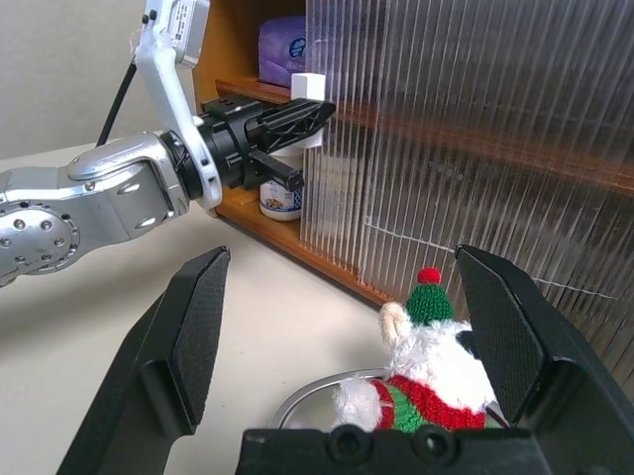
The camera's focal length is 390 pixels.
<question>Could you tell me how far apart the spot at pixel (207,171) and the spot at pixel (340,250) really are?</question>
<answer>around 157 millimeters</answer>
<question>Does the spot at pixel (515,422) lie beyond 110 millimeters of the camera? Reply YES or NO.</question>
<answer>NO</answer>
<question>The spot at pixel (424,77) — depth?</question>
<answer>around 245 millimeters</answer>
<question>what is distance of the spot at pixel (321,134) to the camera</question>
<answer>around 317 millimeters</answer>
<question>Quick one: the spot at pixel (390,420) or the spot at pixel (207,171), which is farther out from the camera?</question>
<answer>the spot at pixel (207,171)</answer>
